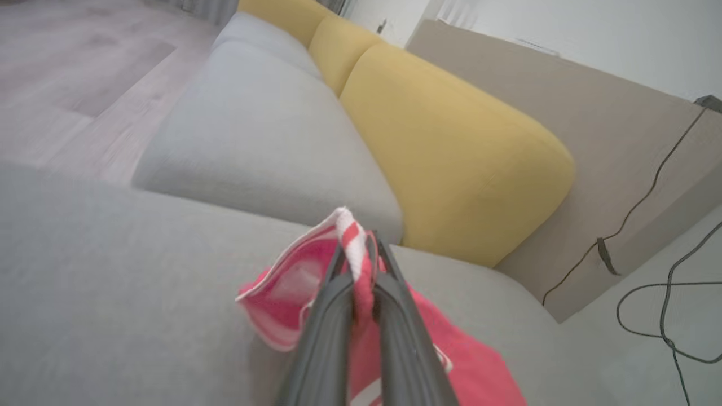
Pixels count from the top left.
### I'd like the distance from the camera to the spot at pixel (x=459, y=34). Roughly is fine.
127 cm

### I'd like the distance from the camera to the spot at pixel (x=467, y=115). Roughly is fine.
70 cm

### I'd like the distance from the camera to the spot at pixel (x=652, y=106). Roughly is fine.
62 cm

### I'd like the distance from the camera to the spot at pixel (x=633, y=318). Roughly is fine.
72 cm

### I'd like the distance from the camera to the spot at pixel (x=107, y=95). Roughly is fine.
101 cm

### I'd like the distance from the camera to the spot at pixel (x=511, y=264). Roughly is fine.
81 cm

